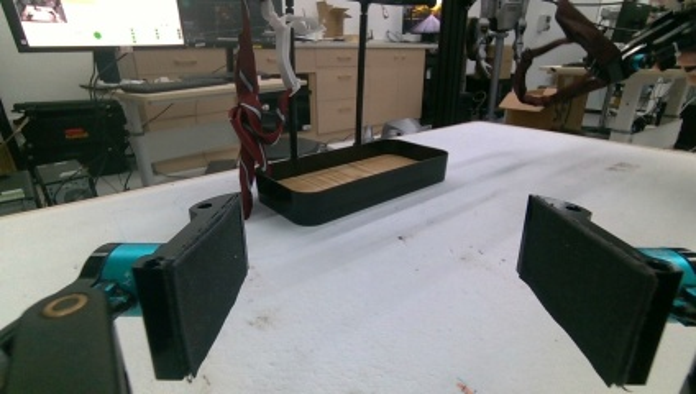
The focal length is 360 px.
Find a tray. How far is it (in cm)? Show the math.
Location: (357, 168)
Edges: (262, 201), (444, 160)
Apparent size = sqrt((444 - 262)**2 + (201 - 160)**2) = 187 px
Actual size ~ 19.7 cm
Depth = focal length * actual size / apparent size = 360 * 19.7 / 187 = 37.9 cm
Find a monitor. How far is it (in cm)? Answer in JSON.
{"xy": [54, 25], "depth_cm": 124.4}
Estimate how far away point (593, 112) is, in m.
3.412
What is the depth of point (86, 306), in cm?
5.6
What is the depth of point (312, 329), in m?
0.192
